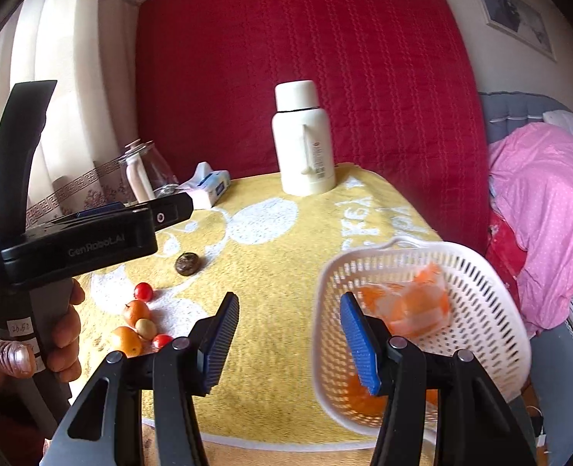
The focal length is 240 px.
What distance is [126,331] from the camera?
213 mm

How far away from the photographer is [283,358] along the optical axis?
0.675 ft

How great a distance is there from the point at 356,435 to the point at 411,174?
3.304 ft

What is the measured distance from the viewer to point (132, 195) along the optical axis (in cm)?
54.3

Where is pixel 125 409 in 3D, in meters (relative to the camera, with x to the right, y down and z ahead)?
(-0.047, 0.050, 0.041)

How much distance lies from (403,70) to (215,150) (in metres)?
0.95

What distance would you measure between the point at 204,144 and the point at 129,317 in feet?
3.15

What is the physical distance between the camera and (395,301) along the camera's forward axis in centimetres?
17.9

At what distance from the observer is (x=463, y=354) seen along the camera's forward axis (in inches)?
2.34

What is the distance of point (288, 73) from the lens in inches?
34.14

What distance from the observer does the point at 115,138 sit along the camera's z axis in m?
0.83

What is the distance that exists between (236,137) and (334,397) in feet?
3.43

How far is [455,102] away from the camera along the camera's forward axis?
2.511ft

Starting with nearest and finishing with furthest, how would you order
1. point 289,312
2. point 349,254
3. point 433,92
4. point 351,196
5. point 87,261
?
point 87,261 < point 349,254 < point 289,312 < point 351,196 < point 433,92

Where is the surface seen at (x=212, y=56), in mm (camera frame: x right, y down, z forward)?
(-353, -847, 858)

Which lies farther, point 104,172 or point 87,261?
point 104,172

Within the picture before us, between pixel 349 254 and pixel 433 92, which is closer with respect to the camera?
pixel 349 254
